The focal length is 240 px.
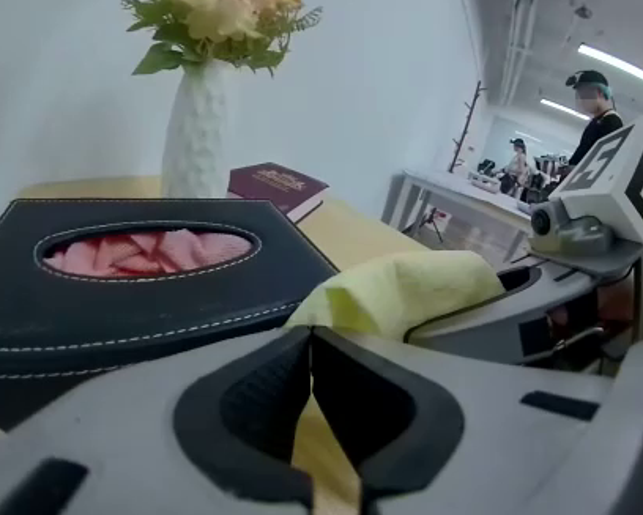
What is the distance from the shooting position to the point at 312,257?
154 mm

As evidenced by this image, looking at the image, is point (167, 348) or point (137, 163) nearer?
point (167, 348)

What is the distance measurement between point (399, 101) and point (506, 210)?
83.2 cm

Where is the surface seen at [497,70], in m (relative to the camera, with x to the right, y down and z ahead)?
(3.101, -3.018, 2.761)

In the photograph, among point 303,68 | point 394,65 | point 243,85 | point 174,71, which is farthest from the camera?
point 394,65

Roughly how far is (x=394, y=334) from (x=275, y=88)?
564 mm

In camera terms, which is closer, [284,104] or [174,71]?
[174,71]

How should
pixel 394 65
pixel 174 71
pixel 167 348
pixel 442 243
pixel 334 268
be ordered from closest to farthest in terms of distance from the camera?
1. pixel 167 348
2. pixel 334 268
3. pixel 174 71
4. pixel 394 65
5. pixel 442 243

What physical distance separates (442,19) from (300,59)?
1.186m

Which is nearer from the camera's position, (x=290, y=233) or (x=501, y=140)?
(x=290, y=233)

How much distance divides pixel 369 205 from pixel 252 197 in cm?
96.2

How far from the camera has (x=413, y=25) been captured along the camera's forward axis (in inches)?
27.90

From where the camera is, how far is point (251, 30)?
0.449 feet

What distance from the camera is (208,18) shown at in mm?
115

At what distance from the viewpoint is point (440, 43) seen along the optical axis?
0.964 m

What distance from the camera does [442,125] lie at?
157.8 centimetres

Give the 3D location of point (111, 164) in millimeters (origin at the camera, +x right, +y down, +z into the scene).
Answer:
(-358, -143, 297)

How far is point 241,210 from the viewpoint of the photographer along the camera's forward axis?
0.172 meters

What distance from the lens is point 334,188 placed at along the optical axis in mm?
874

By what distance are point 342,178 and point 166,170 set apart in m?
0.759

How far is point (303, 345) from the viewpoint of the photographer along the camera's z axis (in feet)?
0.334

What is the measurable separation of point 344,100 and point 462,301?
29.23 inches

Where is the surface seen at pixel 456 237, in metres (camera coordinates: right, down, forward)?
(1.622, -0.203, 2.678)
